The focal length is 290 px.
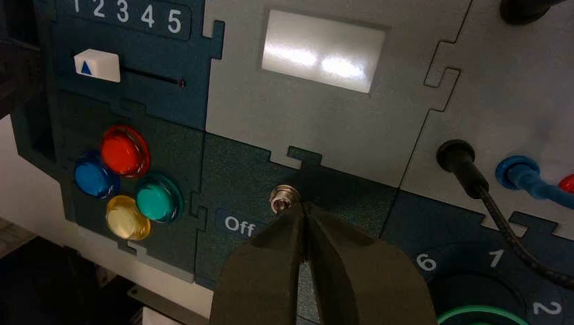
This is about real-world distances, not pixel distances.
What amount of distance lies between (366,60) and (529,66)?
0.06 meters

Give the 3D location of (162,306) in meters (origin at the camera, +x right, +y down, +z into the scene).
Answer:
(-0.207, 0.241, 0.483)

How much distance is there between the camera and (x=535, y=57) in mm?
102

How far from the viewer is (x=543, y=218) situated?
119mm

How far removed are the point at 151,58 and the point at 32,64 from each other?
0.251 ft

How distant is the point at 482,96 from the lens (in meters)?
0.11

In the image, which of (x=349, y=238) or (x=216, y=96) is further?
(x=216, y=96)

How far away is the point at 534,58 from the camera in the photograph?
102 millimetres

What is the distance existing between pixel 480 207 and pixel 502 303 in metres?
0.04

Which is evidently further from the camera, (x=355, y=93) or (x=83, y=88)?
(x=83, y=88)

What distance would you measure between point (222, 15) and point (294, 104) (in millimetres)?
51

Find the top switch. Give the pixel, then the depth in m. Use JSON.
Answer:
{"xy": [284, 199], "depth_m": 0.145}

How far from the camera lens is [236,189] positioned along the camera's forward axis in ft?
0.52

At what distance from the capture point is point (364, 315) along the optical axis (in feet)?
0.23

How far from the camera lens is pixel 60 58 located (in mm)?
163

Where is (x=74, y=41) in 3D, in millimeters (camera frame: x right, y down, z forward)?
(-116, -66, 156)

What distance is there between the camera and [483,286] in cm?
12.8

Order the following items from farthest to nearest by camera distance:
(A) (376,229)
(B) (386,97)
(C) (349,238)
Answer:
(A) (376,229), (B) (386,97), (C) (349,238)
